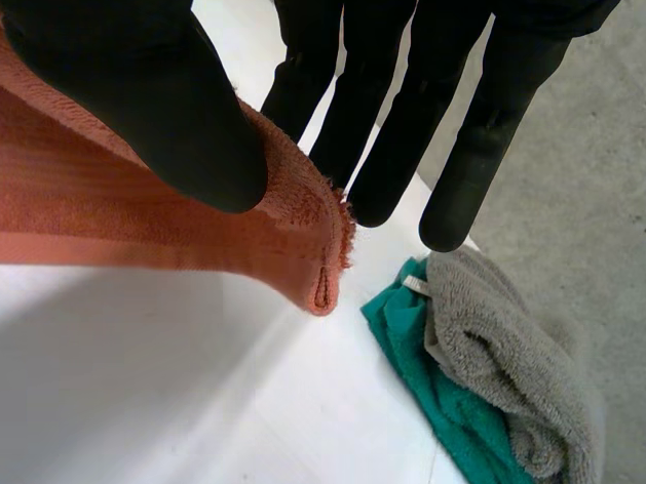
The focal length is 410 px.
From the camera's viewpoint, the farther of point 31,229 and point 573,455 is point 573,455.
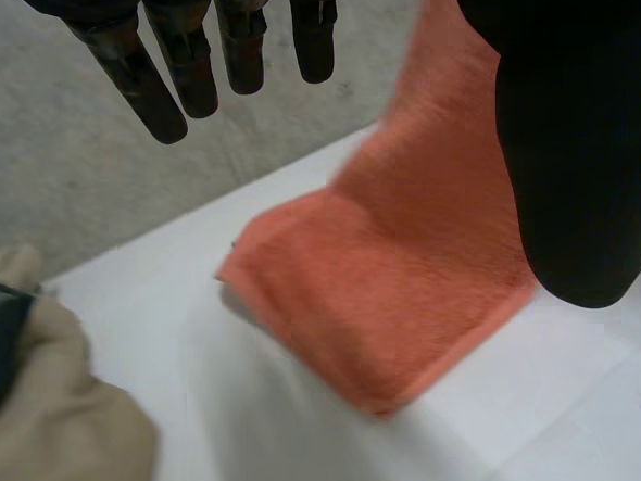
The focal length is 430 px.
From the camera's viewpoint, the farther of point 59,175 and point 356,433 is point 59,175.
